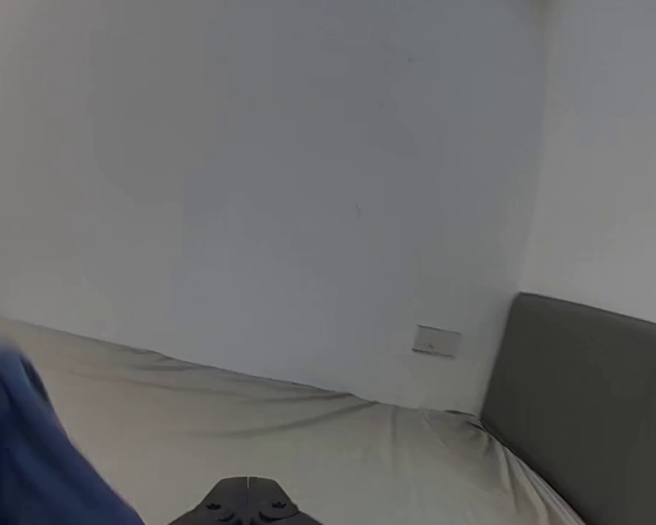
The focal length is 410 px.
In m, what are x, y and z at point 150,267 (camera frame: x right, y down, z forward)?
(-0.613, 0.010, 1.341)

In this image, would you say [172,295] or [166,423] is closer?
[166,423]

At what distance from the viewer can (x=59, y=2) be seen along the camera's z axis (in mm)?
1257

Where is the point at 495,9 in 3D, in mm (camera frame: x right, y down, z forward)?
(738, -1056, 1461)

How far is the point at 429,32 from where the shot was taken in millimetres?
1431

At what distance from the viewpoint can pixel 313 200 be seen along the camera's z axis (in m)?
1.399

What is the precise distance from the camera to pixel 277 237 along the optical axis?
4.555 ft

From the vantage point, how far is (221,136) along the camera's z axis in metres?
1.357

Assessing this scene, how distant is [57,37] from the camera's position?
1.264 meters

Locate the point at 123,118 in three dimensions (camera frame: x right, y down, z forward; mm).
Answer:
(-715, -545, 1313)

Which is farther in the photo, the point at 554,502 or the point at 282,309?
the point at 282,309

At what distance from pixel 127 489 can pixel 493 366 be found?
1.311 m

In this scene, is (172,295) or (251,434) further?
(172,295)

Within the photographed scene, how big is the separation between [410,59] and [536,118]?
0.549 metres

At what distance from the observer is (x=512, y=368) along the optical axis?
1317 millimetres

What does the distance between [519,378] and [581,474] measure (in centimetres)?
44.7

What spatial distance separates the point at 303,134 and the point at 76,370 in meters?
1.066

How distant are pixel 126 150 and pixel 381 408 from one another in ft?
4.199

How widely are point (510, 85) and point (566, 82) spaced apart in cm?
23.0

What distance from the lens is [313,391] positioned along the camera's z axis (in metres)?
1.360

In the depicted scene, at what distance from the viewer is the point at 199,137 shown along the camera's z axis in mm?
1349
